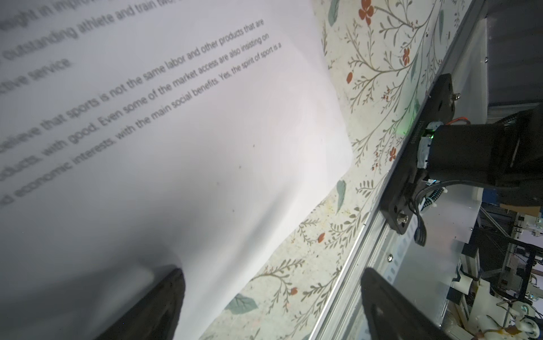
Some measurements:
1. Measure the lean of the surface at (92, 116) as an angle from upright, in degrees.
89
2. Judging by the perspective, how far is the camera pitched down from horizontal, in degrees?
55
